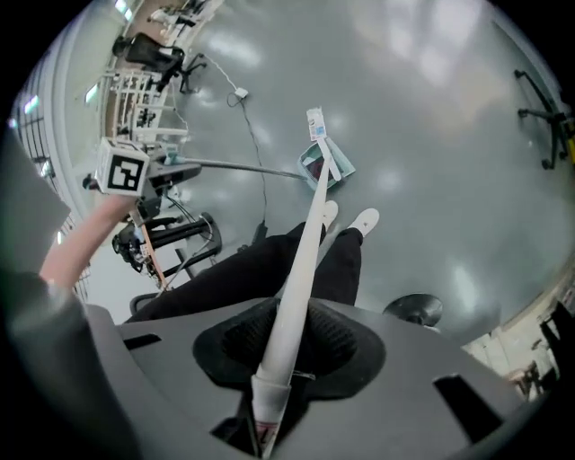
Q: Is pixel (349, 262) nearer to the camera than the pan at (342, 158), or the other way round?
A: Pixel (349, 262)
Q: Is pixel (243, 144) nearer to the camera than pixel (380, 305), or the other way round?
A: Pixel (380, 305)
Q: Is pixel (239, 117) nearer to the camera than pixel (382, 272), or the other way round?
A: Pixel (382, 272)
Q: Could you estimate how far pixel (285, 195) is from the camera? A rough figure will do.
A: 95 cm
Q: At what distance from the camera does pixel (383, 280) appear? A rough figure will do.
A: 74 cm
